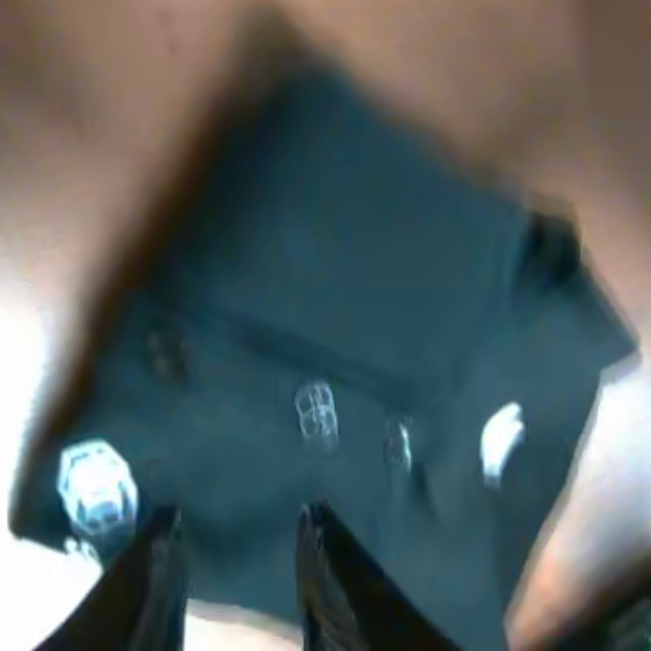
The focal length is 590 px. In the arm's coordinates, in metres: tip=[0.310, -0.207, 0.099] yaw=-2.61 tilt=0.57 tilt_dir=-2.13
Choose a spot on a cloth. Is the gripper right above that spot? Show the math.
Cloth: at (360, 308)
Spot straight below the gripper: (73, 369)
Error right in the picture ≈ 0.096 m
Error up in the picture ≈ 0.017 m
Picture right, in the arm's axes = (cos(yaw), sin(yaw)) = (cos(-2.61), sin(-2.61)) = (-0.862, -0.507)
Picture up, in the arm's axes = (-sin(yaw), cos(yaw)) = (0.507, -0.862)
Move = error right × picture right + error up × picture up = 0.096 × (-0.862, -0.507) + 0.017 × (0.507, -0.862) = (-0.074, -0.063) m
New position = tip + move = (0.310, -0.207) + (-0.074, -0.063) = (0.236, -0.270) m
Length of the move = √((-0.074)² + (-0.063)²) = 0.097 m
Lined up (within 0.02 m)? 0.097 ≥ 0.02, so no
